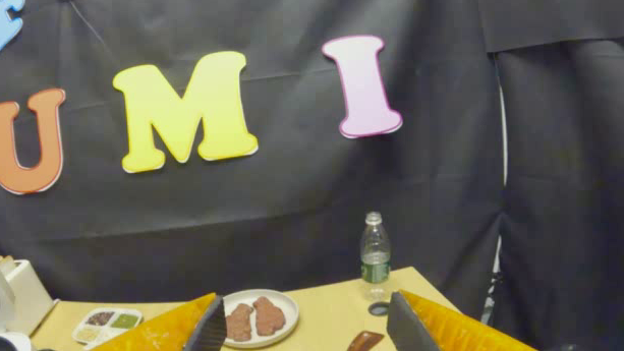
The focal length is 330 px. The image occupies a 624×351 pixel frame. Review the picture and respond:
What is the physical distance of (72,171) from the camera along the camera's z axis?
2.268 feet

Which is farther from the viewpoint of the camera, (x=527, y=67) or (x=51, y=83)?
(x=527, y=67)

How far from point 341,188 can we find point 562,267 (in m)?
0.695

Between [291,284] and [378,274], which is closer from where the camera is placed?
[378,274]

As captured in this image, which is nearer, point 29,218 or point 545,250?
point 29,218

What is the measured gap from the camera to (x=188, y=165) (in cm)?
77.0

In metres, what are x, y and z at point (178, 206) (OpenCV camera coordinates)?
(-0.333, 0.087, 0.767)

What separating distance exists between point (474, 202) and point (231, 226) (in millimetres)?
717

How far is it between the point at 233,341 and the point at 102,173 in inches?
22.22

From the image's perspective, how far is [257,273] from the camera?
81.9cm

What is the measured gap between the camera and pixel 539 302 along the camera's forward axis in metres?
0.751

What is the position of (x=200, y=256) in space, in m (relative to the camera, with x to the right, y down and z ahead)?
(-0.287, 0.239, 0.783)

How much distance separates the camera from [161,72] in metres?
0.733

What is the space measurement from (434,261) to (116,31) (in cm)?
118.8

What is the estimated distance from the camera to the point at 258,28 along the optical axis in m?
0.783

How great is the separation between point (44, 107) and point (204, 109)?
47.2 centimetres

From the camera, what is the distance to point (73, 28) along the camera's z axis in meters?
0.638

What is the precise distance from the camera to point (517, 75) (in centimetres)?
79.5

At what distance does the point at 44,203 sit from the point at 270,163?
65.5 cm

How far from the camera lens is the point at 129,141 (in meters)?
0.731

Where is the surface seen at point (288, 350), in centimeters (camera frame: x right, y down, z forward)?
(-4.0, 35.8, 51.1)
